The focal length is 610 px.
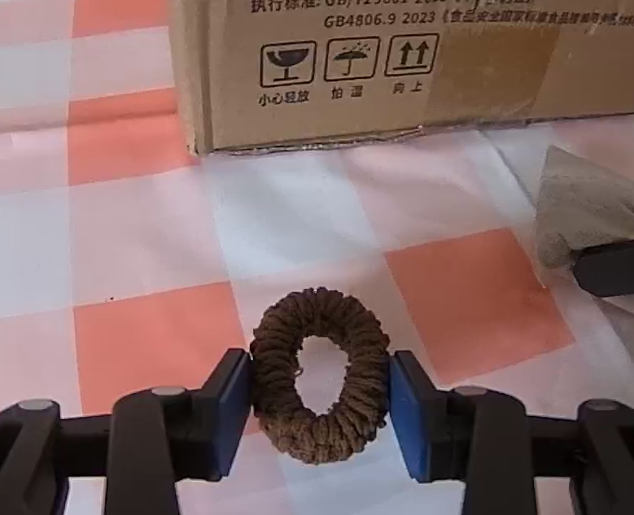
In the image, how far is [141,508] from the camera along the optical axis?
6.9 cm

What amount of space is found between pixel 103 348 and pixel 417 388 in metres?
0.112

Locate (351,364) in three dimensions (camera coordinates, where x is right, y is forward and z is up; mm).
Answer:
(9, 152, -27)

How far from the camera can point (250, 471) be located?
6.62 inches

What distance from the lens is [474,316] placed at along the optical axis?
0.679 ft

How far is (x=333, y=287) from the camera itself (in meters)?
0.211

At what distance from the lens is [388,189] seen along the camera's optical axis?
241mm

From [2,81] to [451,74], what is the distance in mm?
211

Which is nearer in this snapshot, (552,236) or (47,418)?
(47,418)

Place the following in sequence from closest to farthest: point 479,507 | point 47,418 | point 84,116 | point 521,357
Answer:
point 479,507 < point 47,418 < point 521,357 < point 84,116

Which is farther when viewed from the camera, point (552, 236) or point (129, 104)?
point (129, 104)

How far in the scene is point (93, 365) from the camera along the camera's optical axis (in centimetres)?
18.3

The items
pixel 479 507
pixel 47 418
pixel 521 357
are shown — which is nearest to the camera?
pixel 479 507

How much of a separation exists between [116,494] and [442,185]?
0.200m

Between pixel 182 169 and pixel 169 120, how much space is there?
30mm

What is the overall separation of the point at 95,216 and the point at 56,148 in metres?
0.044

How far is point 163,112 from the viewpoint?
0.257 meters

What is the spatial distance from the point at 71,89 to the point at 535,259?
219 mm

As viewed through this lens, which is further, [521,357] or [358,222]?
[358,222]

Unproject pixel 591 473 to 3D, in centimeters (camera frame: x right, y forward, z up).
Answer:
(4.1, 8.1, -3.3)

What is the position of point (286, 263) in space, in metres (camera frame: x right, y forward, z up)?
(-0.011, 0.215, -0.002)

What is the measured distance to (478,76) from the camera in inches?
9.36

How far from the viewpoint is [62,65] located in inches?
10.76
